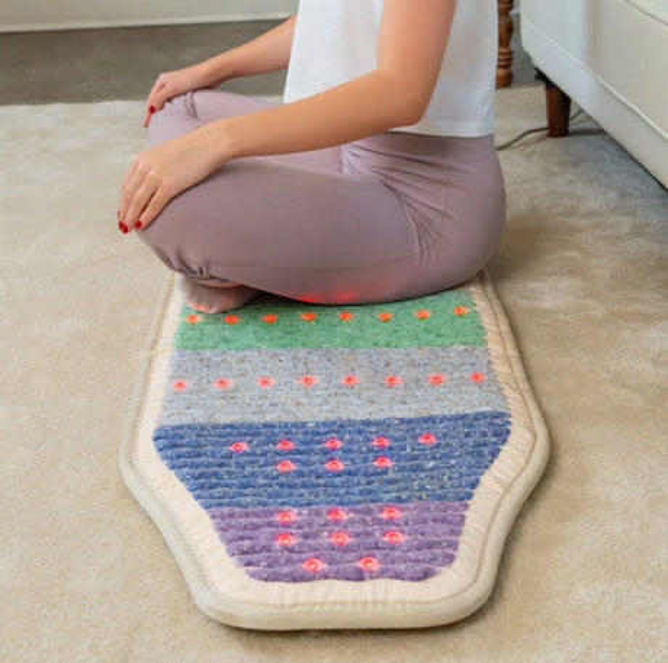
(1) Quick check: width of the chakra mat at (x=336, y=456) in m?
Solution: around 0.53 m
(2) Range to the chakra mat at (x=336, y=456) in m?
Solution: around 2.08 m
